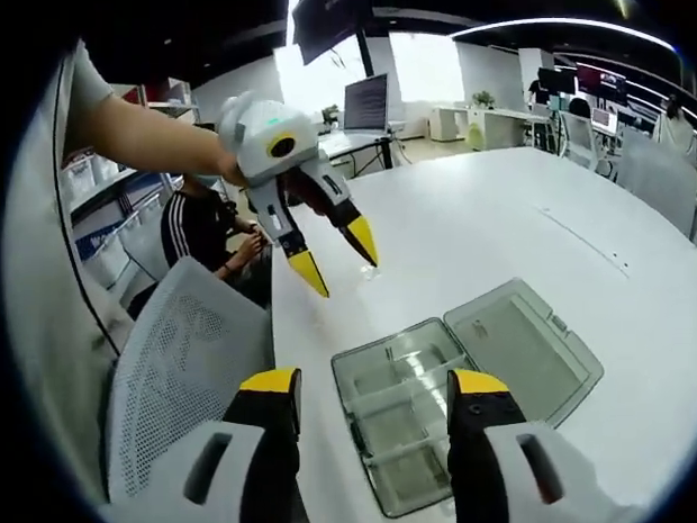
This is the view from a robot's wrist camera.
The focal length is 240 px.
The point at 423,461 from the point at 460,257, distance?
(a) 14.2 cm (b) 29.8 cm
b
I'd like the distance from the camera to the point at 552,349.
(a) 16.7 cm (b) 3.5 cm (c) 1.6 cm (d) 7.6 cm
a
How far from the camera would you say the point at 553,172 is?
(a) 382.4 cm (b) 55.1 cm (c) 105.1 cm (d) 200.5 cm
b
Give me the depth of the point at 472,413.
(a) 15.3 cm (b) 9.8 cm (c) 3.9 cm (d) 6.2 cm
d
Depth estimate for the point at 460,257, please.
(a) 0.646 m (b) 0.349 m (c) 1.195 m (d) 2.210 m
b
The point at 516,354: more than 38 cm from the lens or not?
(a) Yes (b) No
b
